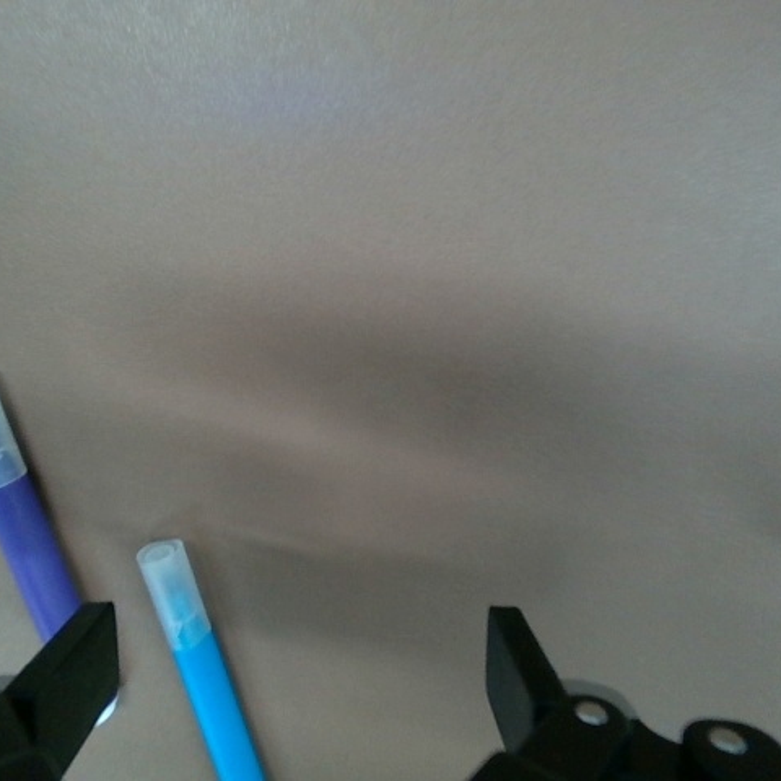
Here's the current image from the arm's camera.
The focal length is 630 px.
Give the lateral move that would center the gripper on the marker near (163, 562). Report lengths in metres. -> Left 0.049 metres
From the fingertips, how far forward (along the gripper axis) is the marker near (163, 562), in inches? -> 1.6 inches
